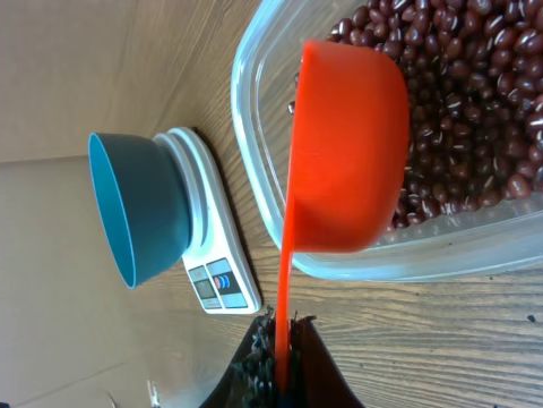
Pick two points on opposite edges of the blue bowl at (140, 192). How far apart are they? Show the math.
Physical span ≈ 13.8 cm
Opposite edges: (126, 136), (160, 272)
Span in pixels = √((160 − 126)² + (272 − 136)²) = 140 px
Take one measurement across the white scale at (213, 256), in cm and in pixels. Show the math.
Physical span ≈ 21.1 cm
Opposite edges: (171, 129), (232, 313)
Span in pixels = √((232 − 171)² + (313 − 129)²) = 194 px
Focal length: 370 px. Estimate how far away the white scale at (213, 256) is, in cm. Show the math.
Distance from the camera = focal length × physical span / span in pixels = 370 × 21.1 / 194 = 40.2 cm
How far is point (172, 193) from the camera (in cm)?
34.6
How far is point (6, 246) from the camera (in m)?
0.99
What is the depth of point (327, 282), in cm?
27.7
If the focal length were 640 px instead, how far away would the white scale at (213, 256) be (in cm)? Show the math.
Distance from the camera = focal length × physical span / span in pixels = 640 × 21.1 / 194 = 69.6 cm
